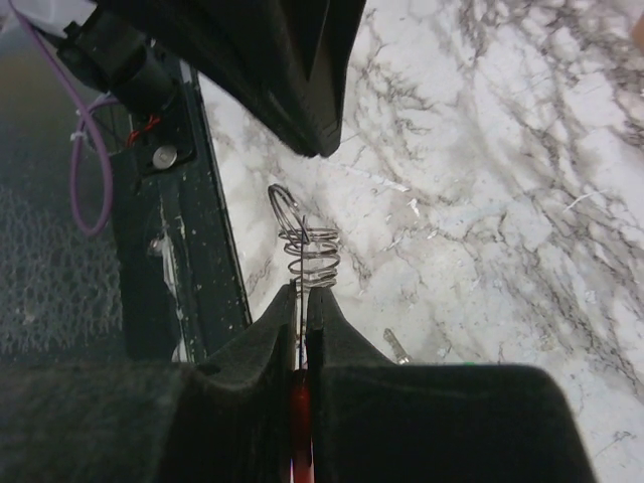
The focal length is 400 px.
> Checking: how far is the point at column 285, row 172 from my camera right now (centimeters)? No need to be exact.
41 cm
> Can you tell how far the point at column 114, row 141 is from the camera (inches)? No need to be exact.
19 in
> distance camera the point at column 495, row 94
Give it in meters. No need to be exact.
0.38 m
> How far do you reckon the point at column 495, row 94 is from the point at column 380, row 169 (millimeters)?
131 mm
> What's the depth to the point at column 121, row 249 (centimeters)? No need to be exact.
42 cm
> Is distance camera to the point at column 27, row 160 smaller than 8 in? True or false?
false
